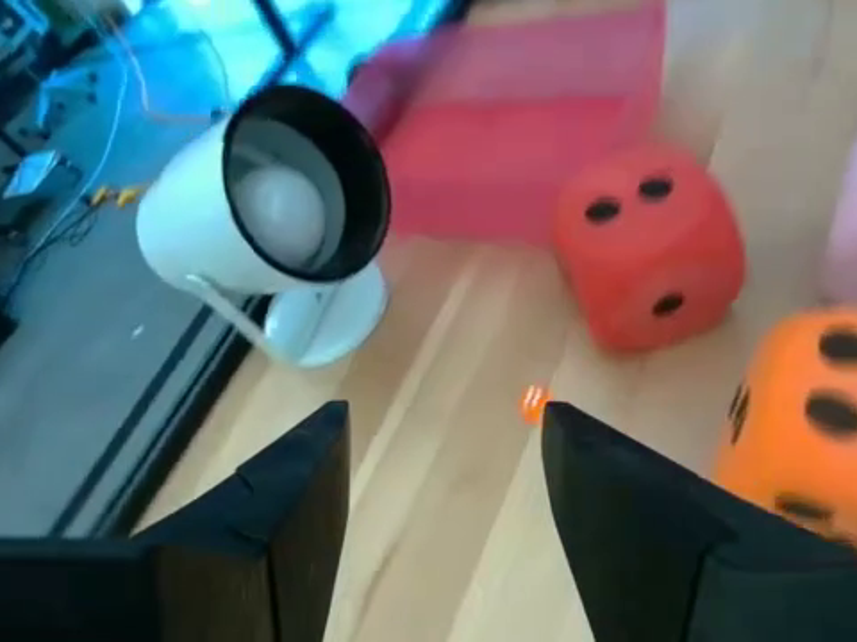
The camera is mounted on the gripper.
Input: With the orange die at [836, 448] as reference, answer right or left: where is the red die at [650, 243] in the image?
Output: left
Input: Is the orange die at [836, 448] a place that the red die at [650, 243] reaches by moving closer to the camera or farther from the camera?
Output: closer
Input: So the gripper's too far from the orange die at [836, 448] — which way should it move in the image, up or down?
Output: down
Input: Vertically in the frame, which direction is the orange die at [836, 448] from the red die at [650, 243]: down or up?
Output: down
